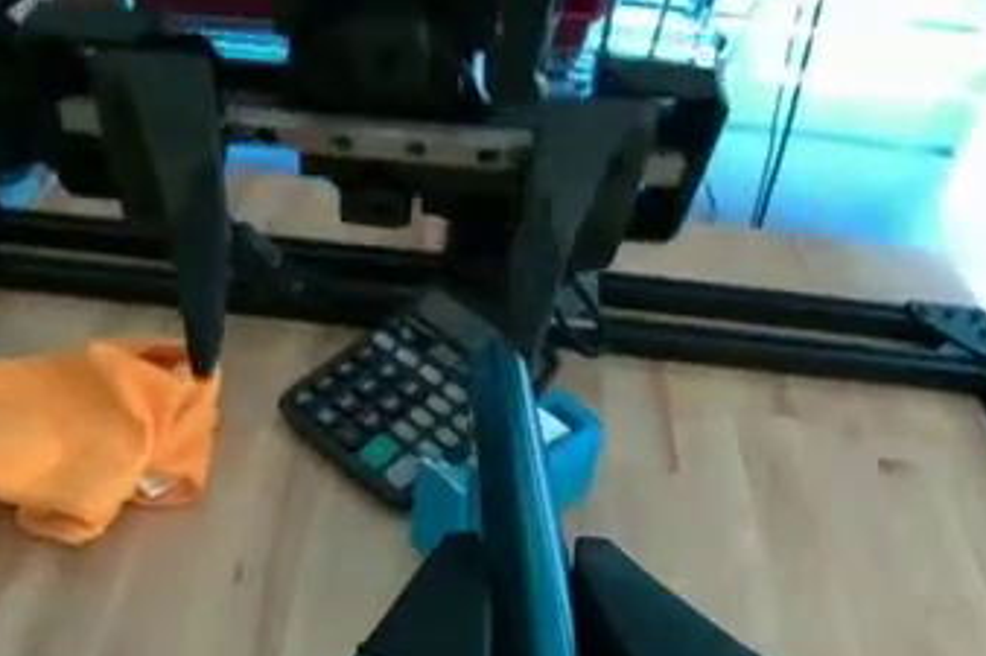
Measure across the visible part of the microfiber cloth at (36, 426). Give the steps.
True span ~ 10.2 cm
Edge pixels: (36, 357), (36, 532)
Span in the image = 532 - 357 = 175 px
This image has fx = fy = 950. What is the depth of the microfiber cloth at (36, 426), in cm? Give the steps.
Depth = focal length * true span / span in the image = 950 * 10.2 / 175 = 55.4 cm
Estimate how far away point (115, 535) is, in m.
0.520
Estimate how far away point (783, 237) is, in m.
0.801
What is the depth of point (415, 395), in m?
0.592
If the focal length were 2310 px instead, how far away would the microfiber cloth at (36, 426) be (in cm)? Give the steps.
Depth = focal length * true span / span in the image = 2310 * 10.2 / 175 = 134.6 cm
